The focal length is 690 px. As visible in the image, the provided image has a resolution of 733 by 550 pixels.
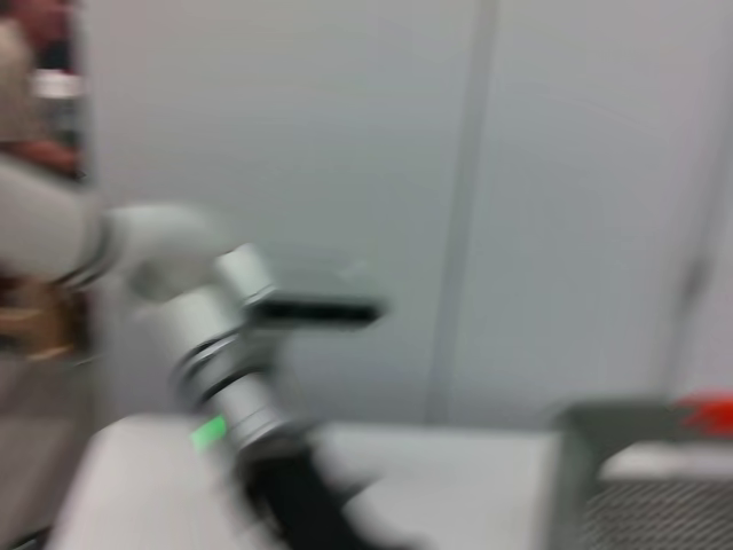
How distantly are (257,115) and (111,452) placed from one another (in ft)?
1.146

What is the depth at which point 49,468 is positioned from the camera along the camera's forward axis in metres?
1.657

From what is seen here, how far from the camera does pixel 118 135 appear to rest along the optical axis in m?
0.711

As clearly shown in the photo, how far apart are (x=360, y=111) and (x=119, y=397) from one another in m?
0.436

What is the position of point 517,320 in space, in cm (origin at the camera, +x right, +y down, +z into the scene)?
(15.9, 4.6, 76.8)

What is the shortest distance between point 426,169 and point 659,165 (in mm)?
236

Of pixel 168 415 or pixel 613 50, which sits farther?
pixel 168 415

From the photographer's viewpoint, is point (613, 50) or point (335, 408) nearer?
point (613, 50)

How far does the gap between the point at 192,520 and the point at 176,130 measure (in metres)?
0.380

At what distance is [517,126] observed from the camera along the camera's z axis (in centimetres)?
70.1

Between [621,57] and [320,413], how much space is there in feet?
1.636

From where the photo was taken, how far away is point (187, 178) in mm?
726

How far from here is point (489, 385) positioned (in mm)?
795

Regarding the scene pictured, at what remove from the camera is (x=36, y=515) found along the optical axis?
1504mm

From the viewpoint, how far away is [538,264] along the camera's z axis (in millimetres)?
747

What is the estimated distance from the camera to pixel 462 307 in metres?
0.764

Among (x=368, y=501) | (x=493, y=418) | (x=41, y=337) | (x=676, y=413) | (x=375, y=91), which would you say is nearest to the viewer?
(x=676, y=413)

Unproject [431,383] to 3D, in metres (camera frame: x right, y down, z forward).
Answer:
(0.066, 0.120, 0.796)

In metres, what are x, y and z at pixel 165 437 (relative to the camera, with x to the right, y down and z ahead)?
(-0.196, 0.149, 0.659)

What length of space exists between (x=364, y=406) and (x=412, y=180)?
0.889ft

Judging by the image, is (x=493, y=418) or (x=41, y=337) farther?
(x=41, y=337)

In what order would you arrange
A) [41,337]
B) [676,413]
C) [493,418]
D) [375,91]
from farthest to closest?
[41,337] > [493,418] > [375,91] > [676,413]

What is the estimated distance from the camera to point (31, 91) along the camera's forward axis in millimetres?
1918
